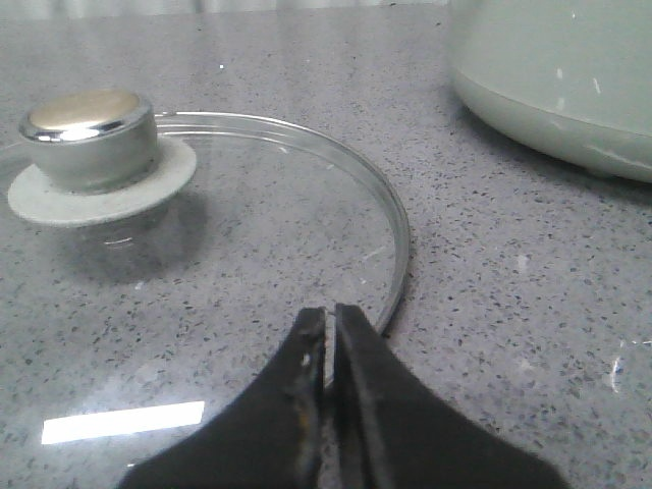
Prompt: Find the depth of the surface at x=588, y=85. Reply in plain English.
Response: The estimated depth of the surface at x=588, y=85 from the camera is 22.0 cm.

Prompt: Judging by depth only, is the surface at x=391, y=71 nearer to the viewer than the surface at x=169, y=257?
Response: No

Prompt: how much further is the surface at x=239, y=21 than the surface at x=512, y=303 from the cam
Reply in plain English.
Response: The additional distance from the camera to the surface at x=239, y=21, beyond the surface at x=512, y=303, is 37.7 cm.

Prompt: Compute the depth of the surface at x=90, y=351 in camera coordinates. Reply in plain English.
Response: The depth of the surface at x=90, y=351 is 17.5 cm.

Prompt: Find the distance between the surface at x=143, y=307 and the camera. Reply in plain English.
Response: The surface at x=143, y=307 has a depth from the camera of 19.2 cm.

